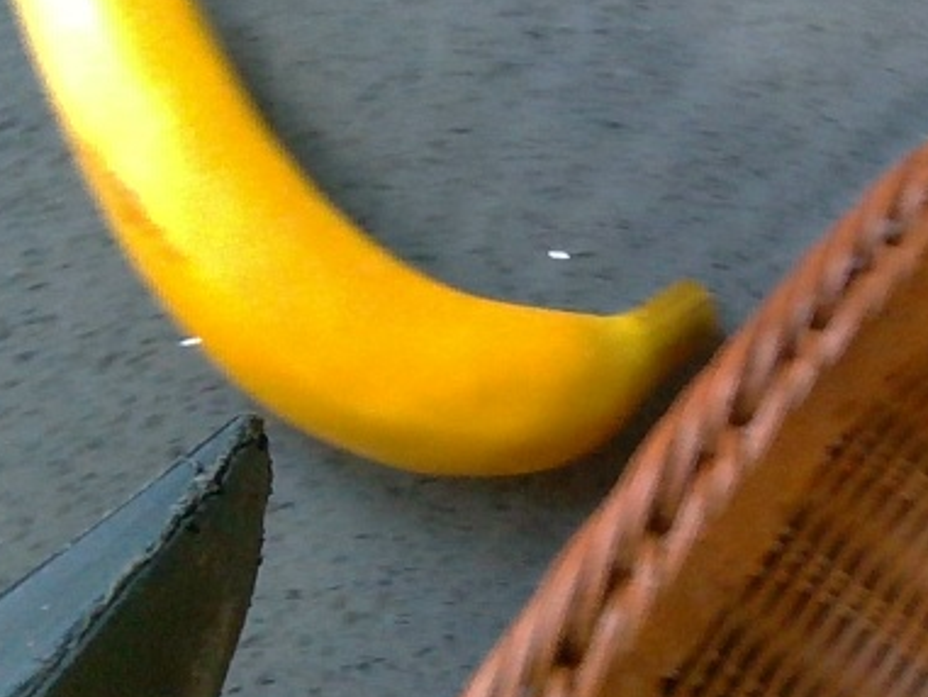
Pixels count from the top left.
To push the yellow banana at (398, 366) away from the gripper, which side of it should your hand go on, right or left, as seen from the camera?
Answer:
right
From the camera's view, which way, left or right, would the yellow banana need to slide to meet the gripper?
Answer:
right
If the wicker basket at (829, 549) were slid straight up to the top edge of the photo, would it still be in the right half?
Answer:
yes
